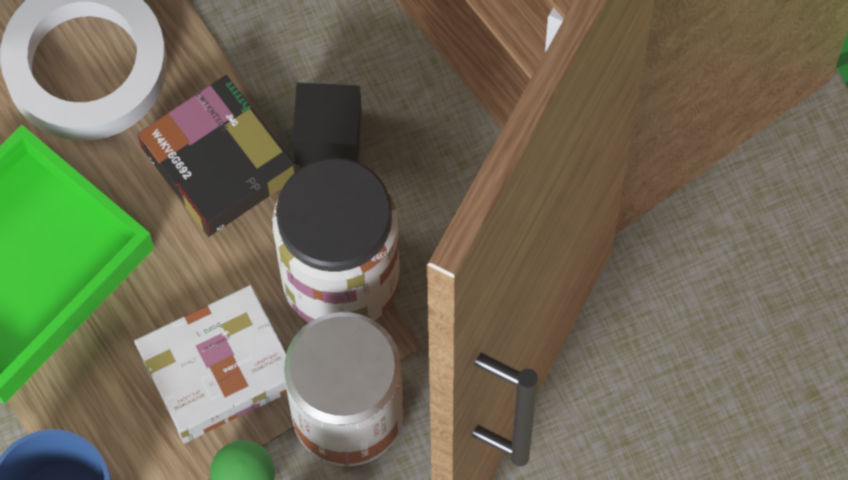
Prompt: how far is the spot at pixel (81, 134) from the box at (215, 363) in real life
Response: 20 centimetres

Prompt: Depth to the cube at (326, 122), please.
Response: 187 centimetres

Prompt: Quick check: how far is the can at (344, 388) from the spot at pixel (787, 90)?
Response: 38 centimetres

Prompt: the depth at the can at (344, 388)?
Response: 174 centimetres

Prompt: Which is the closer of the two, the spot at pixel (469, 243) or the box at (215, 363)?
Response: the spot at pixel (469, 243)

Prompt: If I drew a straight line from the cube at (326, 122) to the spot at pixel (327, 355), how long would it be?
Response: 20 centimetres

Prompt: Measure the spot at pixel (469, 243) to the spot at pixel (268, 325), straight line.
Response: 56 centimetres

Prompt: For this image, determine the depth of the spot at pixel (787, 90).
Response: 187 centimetres

